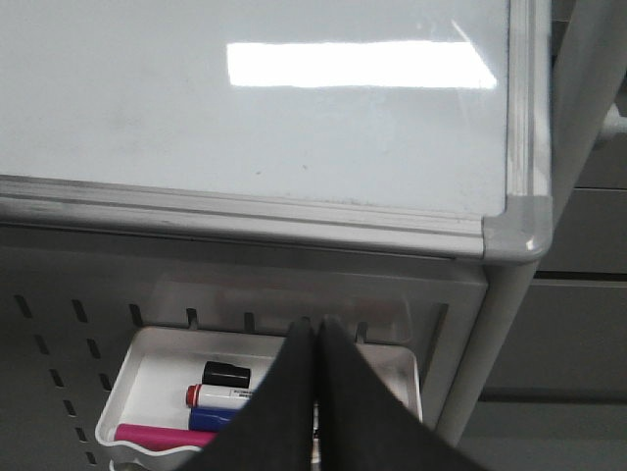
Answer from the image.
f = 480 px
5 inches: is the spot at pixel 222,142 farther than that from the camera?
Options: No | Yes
Yes
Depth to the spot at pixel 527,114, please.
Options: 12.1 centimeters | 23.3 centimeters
23.3 centimeters
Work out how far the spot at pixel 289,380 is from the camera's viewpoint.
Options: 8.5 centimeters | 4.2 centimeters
8.5 centimeters
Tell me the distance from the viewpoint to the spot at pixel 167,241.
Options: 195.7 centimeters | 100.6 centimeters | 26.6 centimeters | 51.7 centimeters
26.6 centimeters
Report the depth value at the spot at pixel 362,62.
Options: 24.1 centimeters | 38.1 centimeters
24.1 centimeters
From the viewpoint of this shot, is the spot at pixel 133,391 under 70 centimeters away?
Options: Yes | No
Yes
